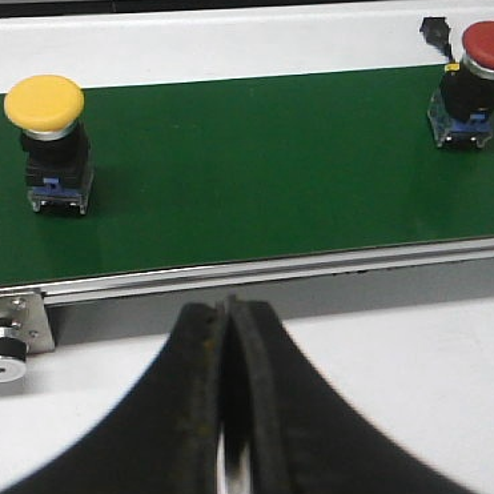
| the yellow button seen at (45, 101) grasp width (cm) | 4 |
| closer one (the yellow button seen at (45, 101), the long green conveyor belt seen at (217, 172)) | yellow button |
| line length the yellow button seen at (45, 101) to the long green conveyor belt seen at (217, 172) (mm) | 120 |
